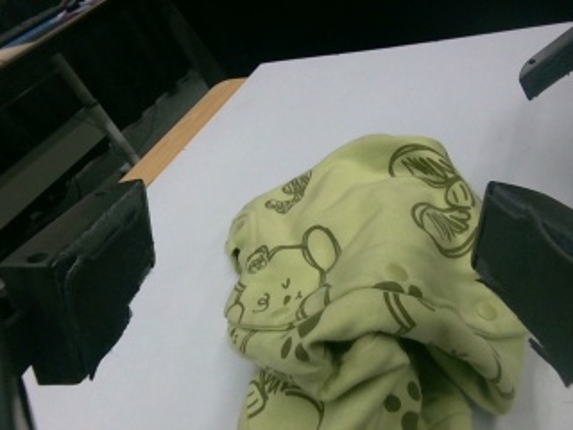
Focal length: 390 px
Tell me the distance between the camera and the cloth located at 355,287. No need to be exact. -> 153 mm.
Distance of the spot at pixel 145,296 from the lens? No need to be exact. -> 312 mm.
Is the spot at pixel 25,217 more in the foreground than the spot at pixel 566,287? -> No.
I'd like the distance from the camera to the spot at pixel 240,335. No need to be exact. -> 197 mm.
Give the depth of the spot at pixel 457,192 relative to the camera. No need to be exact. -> 204 mm.
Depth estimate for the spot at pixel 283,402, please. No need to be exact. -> 170 mm.
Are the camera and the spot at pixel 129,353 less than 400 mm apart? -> Yes.
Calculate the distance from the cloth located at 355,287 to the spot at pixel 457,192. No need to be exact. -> 91 mm.
